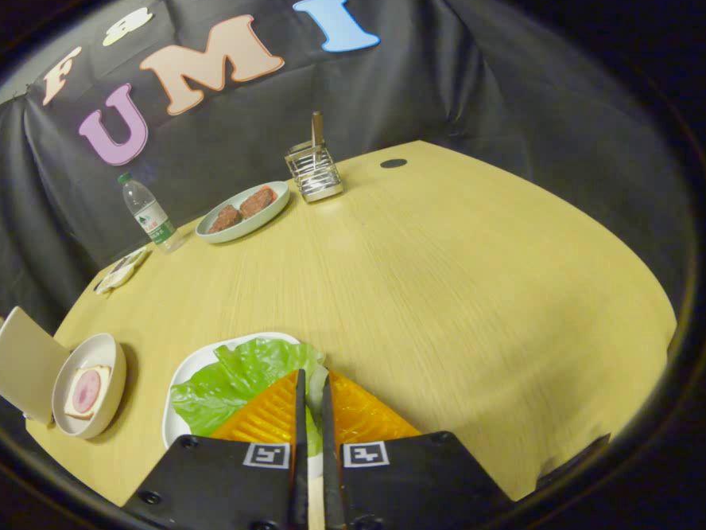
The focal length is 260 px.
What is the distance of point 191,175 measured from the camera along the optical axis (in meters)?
0.659

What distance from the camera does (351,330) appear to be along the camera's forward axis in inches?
8.19

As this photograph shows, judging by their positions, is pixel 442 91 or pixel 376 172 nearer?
pixel 376 172

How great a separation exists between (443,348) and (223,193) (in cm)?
80.0

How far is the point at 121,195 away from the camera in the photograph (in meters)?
0.617

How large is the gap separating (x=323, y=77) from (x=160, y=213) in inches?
23.48

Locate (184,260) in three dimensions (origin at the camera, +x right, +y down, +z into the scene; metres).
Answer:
(-0.325, -0.012, 0.432)

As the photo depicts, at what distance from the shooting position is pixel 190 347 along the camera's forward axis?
9.31 inches

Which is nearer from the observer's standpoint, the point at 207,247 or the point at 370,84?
the point at 207,247

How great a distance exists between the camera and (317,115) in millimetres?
347

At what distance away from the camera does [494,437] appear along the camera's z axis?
0.105m

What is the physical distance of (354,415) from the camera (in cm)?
9.8

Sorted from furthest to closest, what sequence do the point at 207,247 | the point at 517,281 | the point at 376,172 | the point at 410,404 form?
the point at 376,172, the point at 207,247, the point at 517,281, the point at 410,404

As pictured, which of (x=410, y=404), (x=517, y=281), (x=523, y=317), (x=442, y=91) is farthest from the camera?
(x=442, y=91)

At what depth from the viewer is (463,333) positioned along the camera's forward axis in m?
0.177

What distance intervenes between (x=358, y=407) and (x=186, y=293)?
0.341 metres

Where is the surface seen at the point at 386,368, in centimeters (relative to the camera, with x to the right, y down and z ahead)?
(2.6, 8.3, 17.1)

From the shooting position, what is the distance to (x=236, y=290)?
30.1 centimetres

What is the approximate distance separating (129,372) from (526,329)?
437mm

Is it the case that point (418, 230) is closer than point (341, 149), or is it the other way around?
point (418, 230)

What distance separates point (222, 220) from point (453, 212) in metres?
0.433

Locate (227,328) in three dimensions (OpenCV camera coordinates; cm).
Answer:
(-13.3, 7.8, 24.9)
